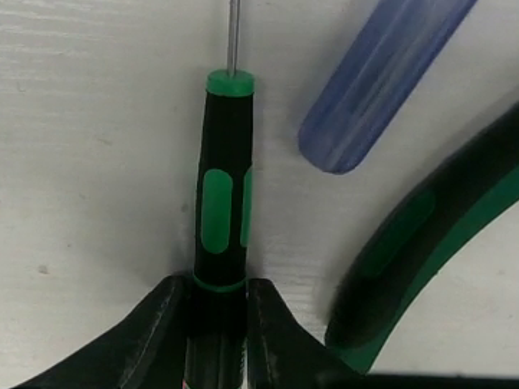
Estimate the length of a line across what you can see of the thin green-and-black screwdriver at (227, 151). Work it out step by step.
Actual size: about 1.1 cm
Edges: (202, 150), (250, 153)
Size in the image = sqrt((250 - 202)^2 + (153 - 150)^2) = 48 px
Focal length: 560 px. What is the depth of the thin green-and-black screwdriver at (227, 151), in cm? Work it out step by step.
Depth = focal length * actual size / size in the image = 560 * 1.1 / 48 = 12.8 cm
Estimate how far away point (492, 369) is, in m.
0.18
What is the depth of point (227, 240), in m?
0.13
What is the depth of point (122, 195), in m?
0.13
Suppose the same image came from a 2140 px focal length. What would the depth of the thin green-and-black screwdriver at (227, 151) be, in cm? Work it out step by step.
Depth = focal length * actual size / size in the image = 2140 * 1.1 / 48 = 49.0 cm
